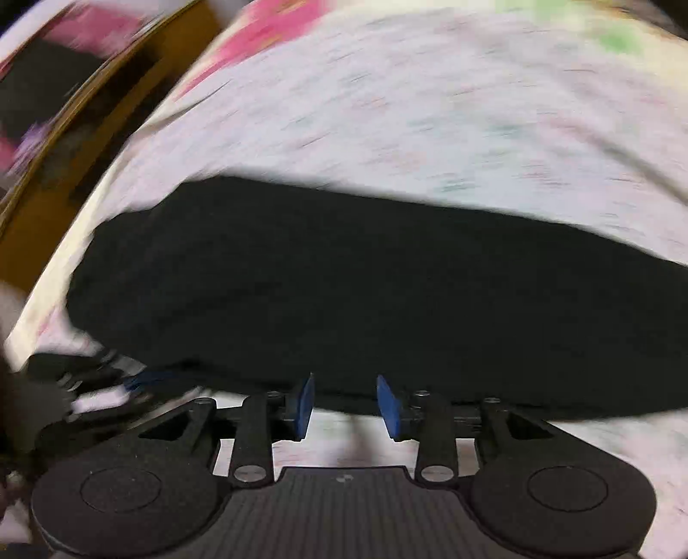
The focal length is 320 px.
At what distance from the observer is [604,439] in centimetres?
16.7

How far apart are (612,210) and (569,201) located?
5.2 centimetres

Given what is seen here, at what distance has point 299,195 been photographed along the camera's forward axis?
11.24 inches

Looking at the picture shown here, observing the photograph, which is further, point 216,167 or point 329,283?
point 216,167

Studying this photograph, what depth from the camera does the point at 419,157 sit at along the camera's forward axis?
0.939 ft

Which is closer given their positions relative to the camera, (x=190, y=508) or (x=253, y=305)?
(x=190, y=508)

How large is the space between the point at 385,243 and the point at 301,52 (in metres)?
0.45

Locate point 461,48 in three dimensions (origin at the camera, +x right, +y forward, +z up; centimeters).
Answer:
(16.7, 33.0, 37.2)

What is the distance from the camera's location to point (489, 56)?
12.30 inches

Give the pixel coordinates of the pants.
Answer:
(366, 293)

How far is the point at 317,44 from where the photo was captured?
42.9 centimetres

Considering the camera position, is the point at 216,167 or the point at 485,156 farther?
the point at 216,167

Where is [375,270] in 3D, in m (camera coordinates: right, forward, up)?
(0.022, 0.240, 0.026)

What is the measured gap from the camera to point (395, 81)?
338 millimetres

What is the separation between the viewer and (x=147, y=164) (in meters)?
0.45

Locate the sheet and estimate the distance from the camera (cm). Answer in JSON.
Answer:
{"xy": [430, 108], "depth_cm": 30.6}

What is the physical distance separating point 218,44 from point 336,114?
0.65 metres

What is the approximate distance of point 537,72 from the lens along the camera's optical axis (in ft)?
0.93
